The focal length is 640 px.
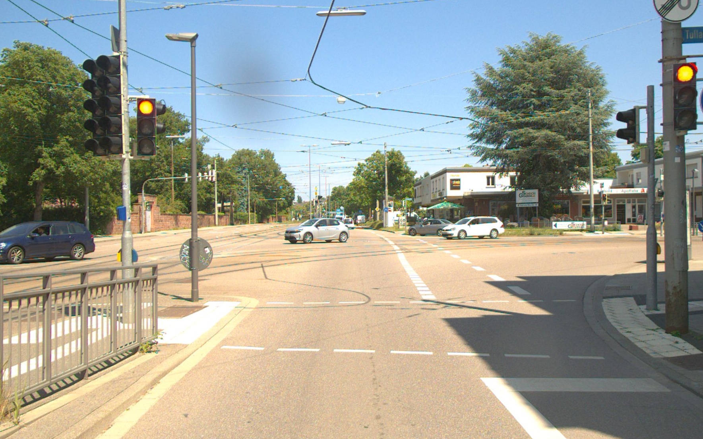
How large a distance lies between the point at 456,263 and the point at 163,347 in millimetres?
14720

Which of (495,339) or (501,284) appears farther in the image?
(501,284)

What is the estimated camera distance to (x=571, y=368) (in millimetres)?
6664

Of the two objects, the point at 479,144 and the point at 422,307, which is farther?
the point at 479,144

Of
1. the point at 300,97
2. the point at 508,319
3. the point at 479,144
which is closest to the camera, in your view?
the point at 508,319

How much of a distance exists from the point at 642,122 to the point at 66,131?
162 feet

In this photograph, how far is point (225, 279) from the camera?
52.6 feet

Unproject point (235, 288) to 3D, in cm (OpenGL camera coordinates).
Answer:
(-255, -145, -1427)

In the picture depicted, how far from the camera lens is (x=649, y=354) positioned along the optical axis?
7.26 m

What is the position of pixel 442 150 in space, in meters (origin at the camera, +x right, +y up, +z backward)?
(5.55, 4.00, -39.16)

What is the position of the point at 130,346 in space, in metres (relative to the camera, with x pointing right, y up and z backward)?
(-2.41, -1.33, -7.08)

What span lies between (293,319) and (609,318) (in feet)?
15.9

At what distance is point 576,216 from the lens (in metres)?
59.1

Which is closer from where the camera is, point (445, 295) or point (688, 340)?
point (688, 340)

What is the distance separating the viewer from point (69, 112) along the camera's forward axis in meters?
50.5

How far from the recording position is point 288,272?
18.0 m

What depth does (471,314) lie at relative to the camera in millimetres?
10228

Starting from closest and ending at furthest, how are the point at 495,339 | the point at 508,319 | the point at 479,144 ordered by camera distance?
1. the point at 495,339
2. the point at 508,319
3. the point at 479,144

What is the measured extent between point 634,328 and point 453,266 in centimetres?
1090

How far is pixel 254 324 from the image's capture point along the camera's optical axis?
31.0 feet

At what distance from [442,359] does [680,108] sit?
4.33m

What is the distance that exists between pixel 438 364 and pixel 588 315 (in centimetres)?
411

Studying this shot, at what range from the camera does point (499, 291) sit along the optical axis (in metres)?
13.2
